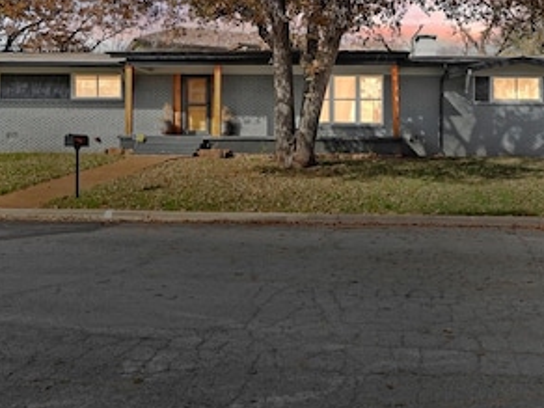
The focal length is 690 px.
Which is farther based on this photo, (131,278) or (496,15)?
(496,15)

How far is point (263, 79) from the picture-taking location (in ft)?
74.5

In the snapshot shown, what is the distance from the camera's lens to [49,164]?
61.2 ft

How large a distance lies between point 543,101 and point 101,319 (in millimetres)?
19087

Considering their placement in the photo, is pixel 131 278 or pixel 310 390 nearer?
pixel 310 390

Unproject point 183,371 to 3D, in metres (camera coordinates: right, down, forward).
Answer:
(-0.52, 1.02, 4.43)

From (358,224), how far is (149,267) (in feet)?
14.6

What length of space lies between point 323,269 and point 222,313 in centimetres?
202

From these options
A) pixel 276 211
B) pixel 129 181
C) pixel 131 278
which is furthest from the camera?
pixel 129 181

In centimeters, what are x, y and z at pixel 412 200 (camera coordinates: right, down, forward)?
(266, -7, 1285)

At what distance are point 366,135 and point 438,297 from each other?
16120 mm

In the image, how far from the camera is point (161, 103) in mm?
23203

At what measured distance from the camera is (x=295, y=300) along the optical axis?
613 cm

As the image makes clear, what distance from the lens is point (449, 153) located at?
2171cm

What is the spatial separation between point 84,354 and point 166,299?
1.56 metres

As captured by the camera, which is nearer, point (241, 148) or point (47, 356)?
point (47, 356)

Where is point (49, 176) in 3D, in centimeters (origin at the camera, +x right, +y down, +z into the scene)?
(-502, -68, 1683)

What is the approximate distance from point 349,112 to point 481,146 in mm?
4446

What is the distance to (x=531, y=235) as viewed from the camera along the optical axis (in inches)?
392

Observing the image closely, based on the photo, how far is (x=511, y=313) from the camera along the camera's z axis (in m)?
5.54

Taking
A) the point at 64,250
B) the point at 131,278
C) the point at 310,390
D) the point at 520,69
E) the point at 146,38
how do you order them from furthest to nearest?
1. the point at 146,38
2. the point at 520,69
3. the point at 64,250
4. the point at 131,278
5. the point at 310,390

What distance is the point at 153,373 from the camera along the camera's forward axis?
4.42 m

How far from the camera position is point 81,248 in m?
9.25
